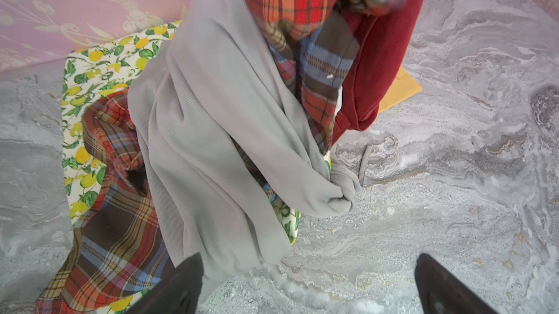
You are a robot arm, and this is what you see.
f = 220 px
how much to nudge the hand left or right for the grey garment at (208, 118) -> left: 8.1 centimetres
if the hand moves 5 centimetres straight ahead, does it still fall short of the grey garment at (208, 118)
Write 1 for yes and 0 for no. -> 1
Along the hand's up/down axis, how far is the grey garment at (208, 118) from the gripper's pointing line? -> up: 2.2 centimetres
